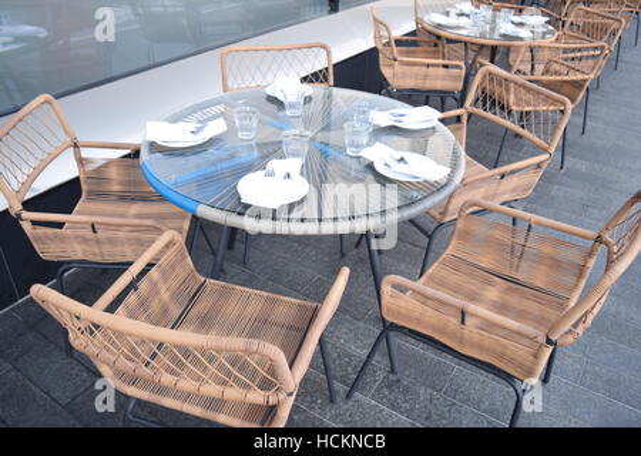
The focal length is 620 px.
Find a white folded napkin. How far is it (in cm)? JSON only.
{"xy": [406, 163], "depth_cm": 180.6}
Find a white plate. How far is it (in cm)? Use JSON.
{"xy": [405, 175], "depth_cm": 175.3}
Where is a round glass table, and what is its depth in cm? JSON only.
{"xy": [324, 167], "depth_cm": 181.9}
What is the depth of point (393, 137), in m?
2.00
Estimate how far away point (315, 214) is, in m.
1.61
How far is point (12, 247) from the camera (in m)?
2.22
